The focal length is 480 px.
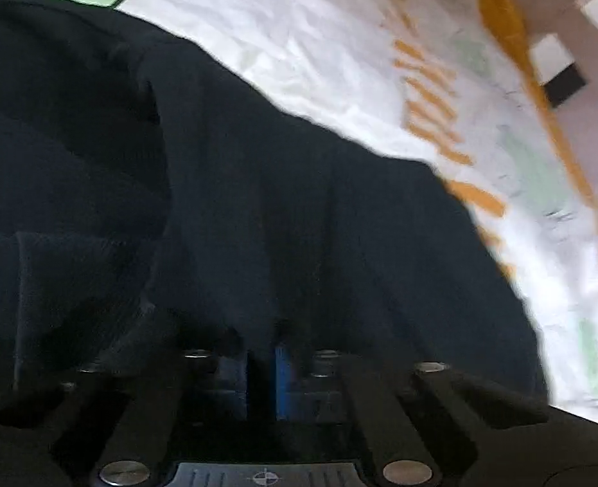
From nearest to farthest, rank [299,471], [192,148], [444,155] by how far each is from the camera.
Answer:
[299,471]
[192,148]
[444,155]

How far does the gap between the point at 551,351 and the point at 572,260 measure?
212 millimetres

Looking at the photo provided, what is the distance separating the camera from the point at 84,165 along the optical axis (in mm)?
155

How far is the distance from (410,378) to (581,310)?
0.502 meters

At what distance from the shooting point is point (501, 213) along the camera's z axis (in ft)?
1.338

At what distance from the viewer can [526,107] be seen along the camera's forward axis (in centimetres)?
72.5

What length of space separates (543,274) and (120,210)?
1.319 ft

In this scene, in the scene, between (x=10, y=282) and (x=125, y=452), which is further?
(x=10, y=282)

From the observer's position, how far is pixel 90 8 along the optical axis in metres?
0.177

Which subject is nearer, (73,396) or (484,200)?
(73,396)

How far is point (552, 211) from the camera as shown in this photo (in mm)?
558

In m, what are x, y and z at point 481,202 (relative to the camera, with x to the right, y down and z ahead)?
(0.159, -0.034, 0.393)

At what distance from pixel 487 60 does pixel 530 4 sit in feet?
1.638

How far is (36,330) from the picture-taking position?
0.405 feet

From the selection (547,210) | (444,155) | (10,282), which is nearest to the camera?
(10,282)

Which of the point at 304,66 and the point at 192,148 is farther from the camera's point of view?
the point at 304,66

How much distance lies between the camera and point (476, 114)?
53.3 centimetres

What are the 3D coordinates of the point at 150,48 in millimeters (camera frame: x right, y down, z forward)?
(-54, -71, 158)

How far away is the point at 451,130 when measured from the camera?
1.540 feet

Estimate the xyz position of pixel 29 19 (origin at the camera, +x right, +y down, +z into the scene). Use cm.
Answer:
(-11.5, -9.6, 16.5)

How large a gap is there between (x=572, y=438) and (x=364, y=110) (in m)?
0.316

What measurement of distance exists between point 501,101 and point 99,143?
0.627 meters

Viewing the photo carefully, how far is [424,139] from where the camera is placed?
395 millimetres
